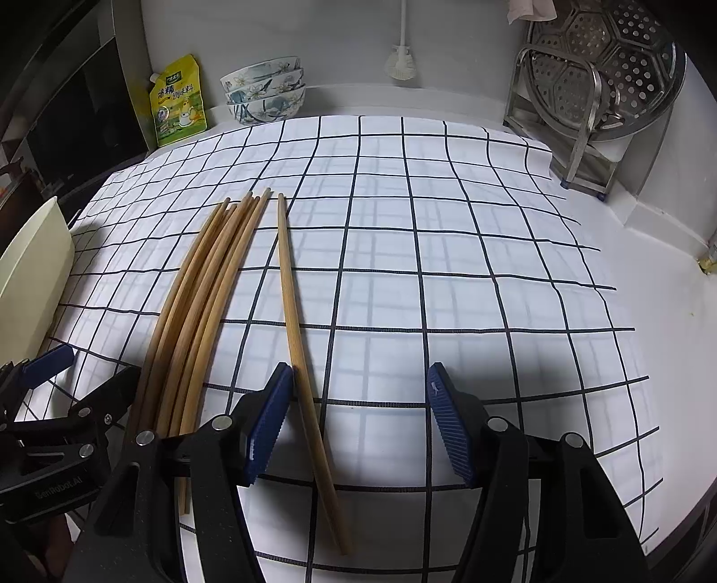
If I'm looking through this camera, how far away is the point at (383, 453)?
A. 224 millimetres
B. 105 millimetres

B

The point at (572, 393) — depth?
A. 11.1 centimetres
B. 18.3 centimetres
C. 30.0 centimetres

A

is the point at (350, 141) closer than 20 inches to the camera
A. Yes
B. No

A

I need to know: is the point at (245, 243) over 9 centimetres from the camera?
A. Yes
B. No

A

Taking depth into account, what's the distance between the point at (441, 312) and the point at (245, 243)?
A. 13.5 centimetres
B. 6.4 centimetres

A

